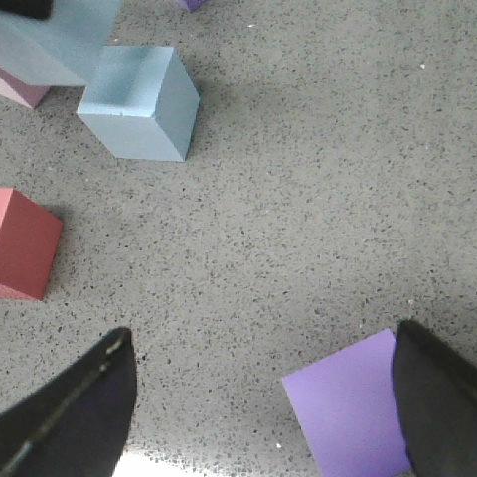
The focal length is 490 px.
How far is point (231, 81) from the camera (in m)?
0.406
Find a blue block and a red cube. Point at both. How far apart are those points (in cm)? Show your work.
Blue block: at (141, 99), depth ≈ 33.2 cm
Red cube: at (2, 236), depth ≈ 31.9 cm
Gap across the image ≈ 12.6 cm
Depth gap = 33.2 - 31.9 = 1.3 cm
Distance = √(gap across the image² + depth gap²) = √(12.6² + 1.3²) = 12.7 cm
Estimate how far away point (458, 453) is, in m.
0.082
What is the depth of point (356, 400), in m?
0.237
